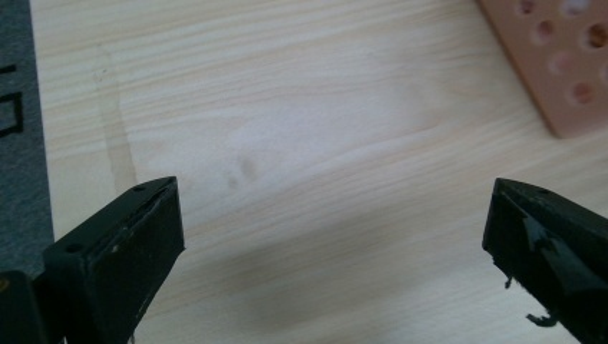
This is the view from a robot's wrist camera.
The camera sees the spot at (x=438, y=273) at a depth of 12.7 centimeters.
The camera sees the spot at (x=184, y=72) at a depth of 14.9 centimeters.
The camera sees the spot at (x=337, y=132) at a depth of 14.3 centimeters.
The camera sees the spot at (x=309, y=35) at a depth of 15.6 centimeters.
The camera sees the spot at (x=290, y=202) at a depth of 13.4 centimeters.
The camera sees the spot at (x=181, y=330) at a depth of 12.1 centimeters.
